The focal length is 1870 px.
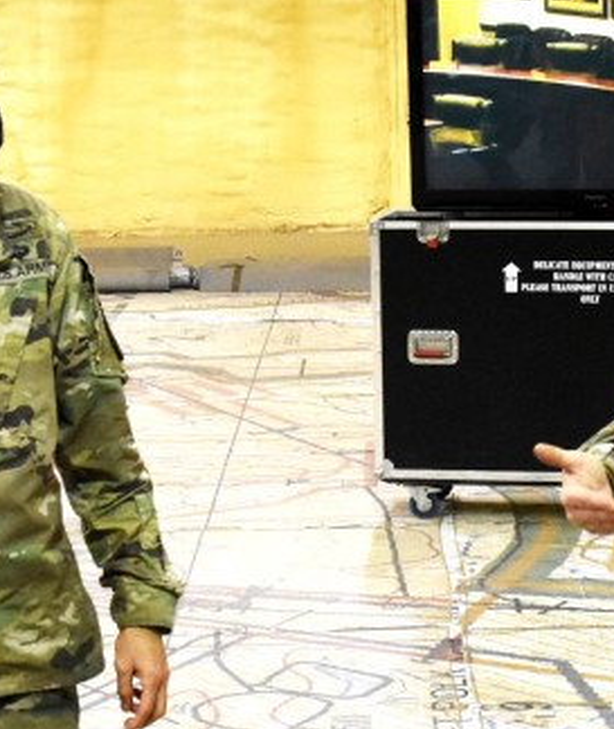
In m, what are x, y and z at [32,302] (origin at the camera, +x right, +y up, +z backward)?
(-0.41, 0.09, -2.87)

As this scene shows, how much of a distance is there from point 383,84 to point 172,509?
6.62 metres

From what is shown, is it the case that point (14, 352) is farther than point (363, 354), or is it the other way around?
point (363, 354)

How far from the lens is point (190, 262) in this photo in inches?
520

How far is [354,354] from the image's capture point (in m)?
10.4

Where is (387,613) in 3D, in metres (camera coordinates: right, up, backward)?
(0.27, -0.82, -6.09)

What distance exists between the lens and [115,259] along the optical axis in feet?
42.8

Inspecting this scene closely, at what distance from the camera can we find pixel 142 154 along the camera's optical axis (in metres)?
13.6

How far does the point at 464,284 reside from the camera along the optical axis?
22.7ft

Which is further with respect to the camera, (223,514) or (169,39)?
(169,39)

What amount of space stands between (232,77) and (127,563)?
10734mm

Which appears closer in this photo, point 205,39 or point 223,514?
point 223,514

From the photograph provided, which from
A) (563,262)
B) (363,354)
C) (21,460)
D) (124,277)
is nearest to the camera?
(21,460)

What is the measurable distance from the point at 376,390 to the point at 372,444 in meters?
1.33

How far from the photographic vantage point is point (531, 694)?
5.30m

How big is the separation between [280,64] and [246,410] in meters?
4.98

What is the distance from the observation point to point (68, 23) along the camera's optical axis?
13390 mm

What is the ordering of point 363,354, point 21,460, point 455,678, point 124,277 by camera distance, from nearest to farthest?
point 21,460 < point 455,678 < point 363,354 < point 124,277

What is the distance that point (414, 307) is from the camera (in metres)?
6.95

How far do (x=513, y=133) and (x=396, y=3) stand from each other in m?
6.54

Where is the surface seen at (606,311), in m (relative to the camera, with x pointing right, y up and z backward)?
(1.10, 0.19, -6.84)

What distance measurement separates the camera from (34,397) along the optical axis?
2.85m

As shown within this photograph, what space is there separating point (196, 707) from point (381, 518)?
6.79 ft
